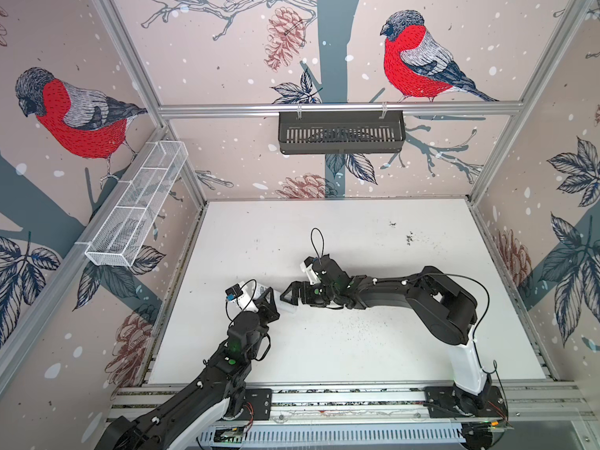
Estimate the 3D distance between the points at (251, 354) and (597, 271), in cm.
85.8
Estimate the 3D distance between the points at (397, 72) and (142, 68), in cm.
78.9
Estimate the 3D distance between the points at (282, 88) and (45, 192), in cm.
68.5
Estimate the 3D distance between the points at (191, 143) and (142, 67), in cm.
29.0
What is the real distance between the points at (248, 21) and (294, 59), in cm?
15.7
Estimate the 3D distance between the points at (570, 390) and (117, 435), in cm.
105.1
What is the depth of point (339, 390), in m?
0.780
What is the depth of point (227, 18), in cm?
79.7
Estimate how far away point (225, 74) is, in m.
0.915
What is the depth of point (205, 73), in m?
0.914
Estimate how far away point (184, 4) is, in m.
0.768
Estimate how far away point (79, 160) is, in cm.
69.2
